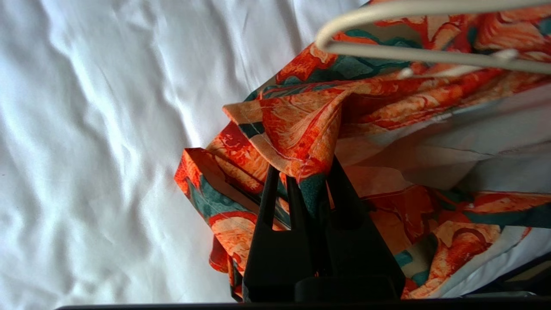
Prompt: Who is nearer to the camera, the point at (480, 233) or the point at (25, 104)? Answer in a sentence.
Response: The point at (25, 104) is nearer the lens.

Prompt: What's the distance to the point at (107, 159) from the camera position? Tell me briefly.
Response: 22.9 cm, roughly.

Prompt: From this vantage point, how far off is the point at (23, 76)? Tell me briefly.
Response: Roughly 21.0 cm.

Prompt: Tell me the distance between the point at (170, 256) and the point at (23, 76). Answer in a sentence.
Response: My estimate is 18.3 cm.

Prompt: At what distance from the camera does the point at (170, 256) appear? Tell me briefly.
Response: Looks like 25.1 cm.

Prompt: I need the actual distance from the point at (480, 233) to the point at (191, 26), not the on-screen one. Tell me briefly.
Response: Around 36.6 cm.

Prompt: Depth estimate for the point at (171, 214), please. Tell me briefly.
Response: 24.7 cm, roughly.

